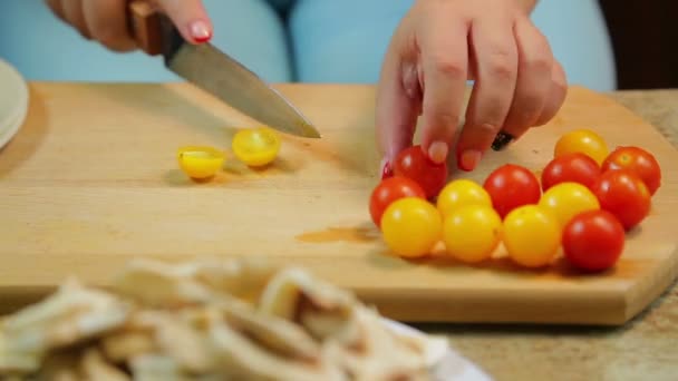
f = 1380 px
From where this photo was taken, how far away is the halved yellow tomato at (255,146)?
70.1 centimetres
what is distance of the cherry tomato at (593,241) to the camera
58.5 centimetres
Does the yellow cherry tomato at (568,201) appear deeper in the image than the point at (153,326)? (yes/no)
yes
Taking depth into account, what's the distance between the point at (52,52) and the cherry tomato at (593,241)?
43.3 centimetres
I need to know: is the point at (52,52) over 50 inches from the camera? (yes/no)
no
